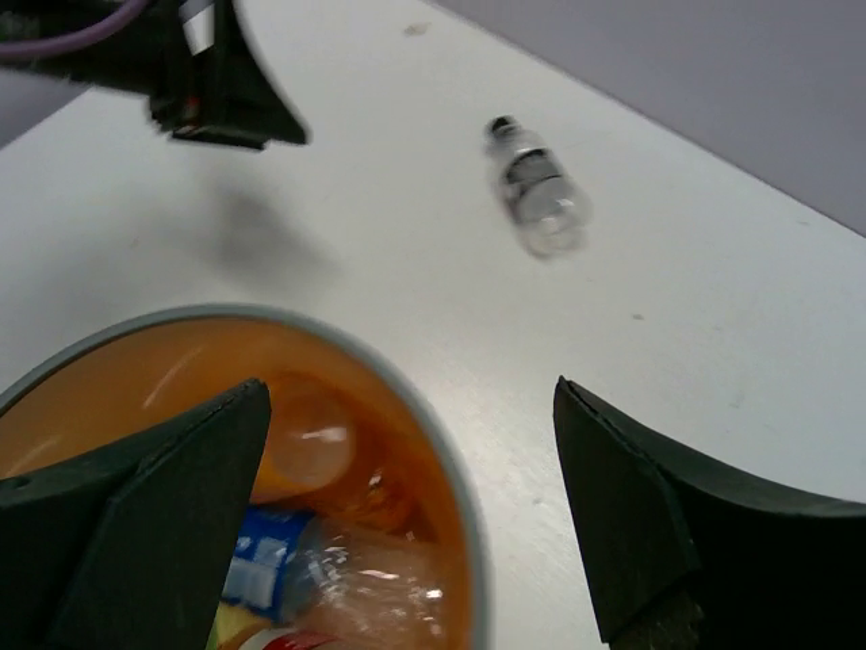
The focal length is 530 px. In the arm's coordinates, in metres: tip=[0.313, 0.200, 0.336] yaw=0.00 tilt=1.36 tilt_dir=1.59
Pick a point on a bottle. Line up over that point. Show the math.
Bottle: at (548, 206)
Spot straight below the gripper: (428, 454)
Gap right in the image ≈ 0.096 m
Gap up in the image ≈ 0.277 m
Image right, in the arm's axes = (cos(yaw), sin(yaw)) = (cos(0.00), sin(0.00)) = (1.000, 0.000)
Image up, in the arm's axes = (-sin(yaw), cos(yaw)) = (0.000, 1.000)
Move = gap right × image right + gap up × image up = 0.096 × (1.000, 0.000) + 0.277 × (0.000, 1.000) = (0.096, 0.277) m
Target = tip + move = (0.313, 0.200) + (0.096, 0.277) = (0.409, 0.477) m
Length of the move = √(0.096² + 0.277²) = 0.293 m
Already lined up (within 0.02 m)? 0.293 ≥ 0.02, so no
